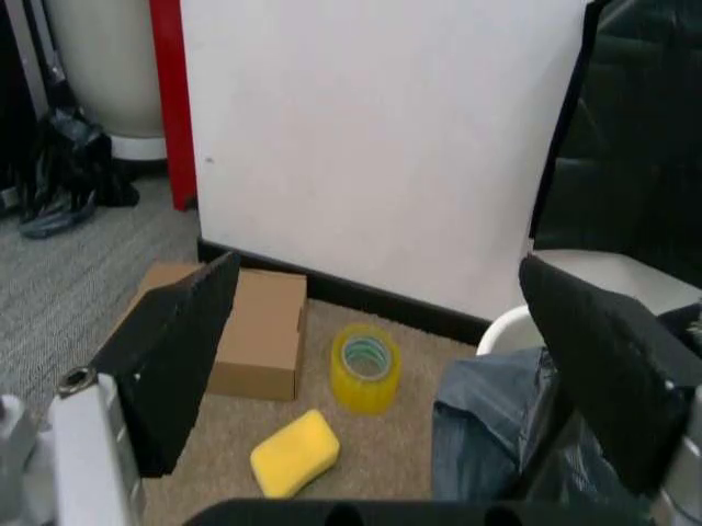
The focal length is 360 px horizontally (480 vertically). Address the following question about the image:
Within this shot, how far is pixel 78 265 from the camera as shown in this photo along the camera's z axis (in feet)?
2.42

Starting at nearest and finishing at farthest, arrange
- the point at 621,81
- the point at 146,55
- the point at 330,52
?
the point at 621,81 → the point at 330,52 → the point at 146,55

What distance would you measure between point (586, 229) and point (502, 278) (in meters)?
0.14

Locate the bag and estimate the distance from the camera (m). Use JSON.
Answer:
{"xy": [489, 422], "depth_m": 0.226}

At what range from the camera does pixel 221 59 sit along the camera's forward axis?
0.60 meters

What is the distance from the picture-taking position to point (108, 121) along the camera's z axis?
0.92 m

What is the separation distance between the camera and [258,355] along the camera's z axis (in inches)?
21.98

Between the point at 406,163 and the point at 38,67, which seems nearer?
the point at 406,163

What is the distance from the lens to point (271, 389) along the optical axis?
1.846 feet

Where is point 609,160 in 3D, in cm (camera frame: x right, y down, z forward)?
(37.0, -11.4, 50.1)

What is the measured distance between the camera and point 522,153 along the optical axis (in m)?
0.56

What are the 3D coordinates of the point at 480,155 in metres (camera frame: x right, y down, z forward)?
(0.212, -0.136, 0.570)

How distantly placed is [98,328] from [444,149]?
0.66 meters

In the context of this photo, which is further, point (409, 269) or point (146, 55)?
point (146, 55)

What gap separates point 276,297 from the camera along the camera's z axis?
2.126 ft

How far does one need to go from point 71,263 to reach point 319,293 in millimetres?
529

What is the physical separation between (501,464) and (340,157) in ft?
1.57

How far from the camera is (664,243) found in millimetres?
533
